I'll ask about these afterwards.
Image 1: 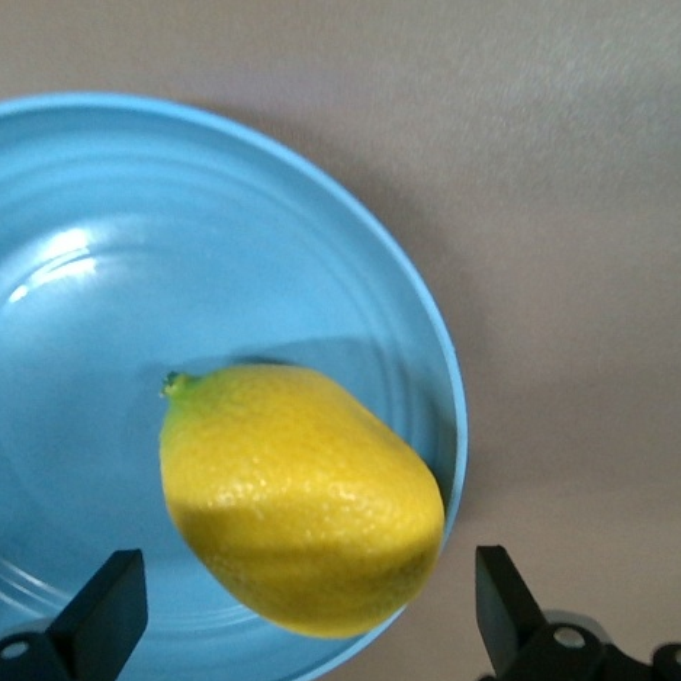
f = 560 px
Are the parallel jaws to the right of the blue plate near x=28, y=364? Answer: yes
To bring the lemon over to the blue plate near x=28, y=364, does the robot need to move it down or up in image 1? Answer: up
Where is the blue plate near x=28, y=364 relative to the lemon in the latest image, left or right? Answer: left
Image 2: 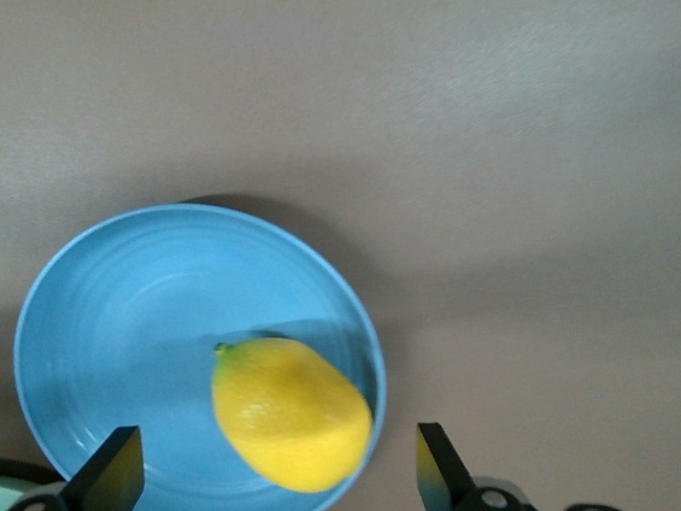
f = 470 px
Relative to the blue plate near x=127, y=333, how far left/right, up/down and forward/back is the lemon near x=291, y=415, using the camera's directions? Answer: right: 9.3 cm / down: 2.8 cm / back: 5.4 cm
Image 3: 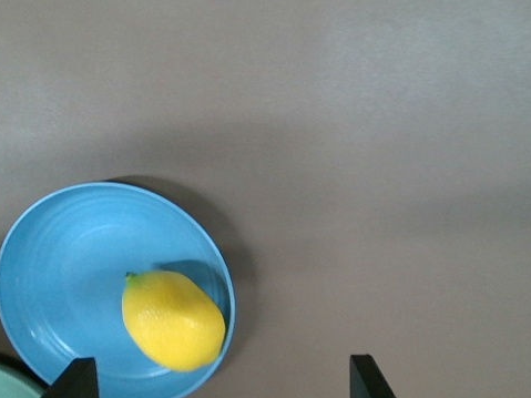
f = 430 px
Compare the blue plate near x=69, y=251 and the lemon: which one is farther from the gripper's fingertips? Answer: the blue plate
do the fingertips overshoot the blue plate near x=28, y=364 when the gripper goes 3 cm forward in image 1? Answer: yes
